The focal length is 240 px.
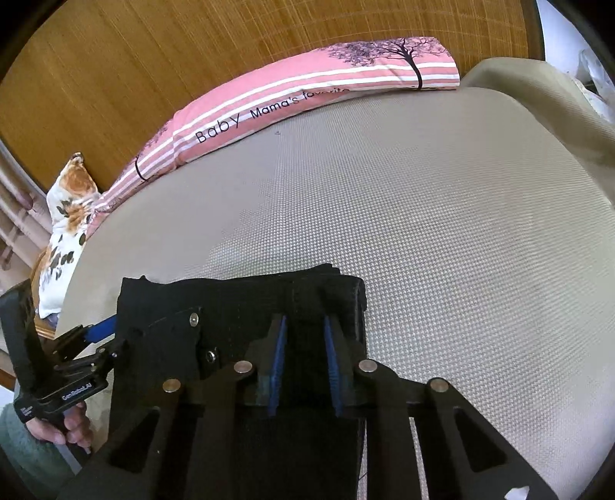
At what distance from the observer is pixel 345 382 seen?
7.0 centimetres

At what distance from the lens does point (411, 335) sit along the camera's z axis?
13.8 cm

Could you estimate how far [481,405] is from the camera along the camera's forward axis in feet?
0.313

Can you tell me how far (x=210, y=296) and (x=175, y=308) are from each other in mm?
39

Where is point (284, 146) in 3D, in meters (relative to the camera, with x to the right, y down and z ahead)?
(-0.031, -0.162, 0.309)

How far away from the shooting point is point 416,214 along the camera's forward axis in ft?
0.598

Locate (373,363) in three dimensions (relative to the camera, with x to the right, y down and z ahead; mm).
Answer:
(24, 37, 77)

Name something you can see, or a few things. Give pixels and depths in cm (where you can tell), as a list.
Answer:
- floral cushion (69, 208)
- wooden headboard (154, 58)
- beige blanket (538, 96)
- pants (238, 308): 12.7 cm

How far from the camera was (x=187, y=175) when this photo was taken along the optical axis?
379 millimetres

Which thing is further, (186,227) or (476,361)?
(186,227)

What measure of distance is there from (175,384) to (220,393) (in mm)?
18

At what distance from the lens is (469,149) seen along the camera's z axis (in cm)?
19.9

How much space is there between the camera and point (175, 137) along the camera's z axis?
356mm

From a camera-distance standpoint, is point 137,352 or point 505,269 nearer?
point 505,269

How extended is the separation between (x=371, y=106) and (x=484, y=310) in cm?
32.6

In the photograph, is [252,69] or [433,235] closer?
[433,235]

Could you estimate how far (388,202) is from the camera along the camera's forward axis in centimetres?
19.9

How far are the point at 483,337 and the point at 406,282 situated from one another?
0.070 m
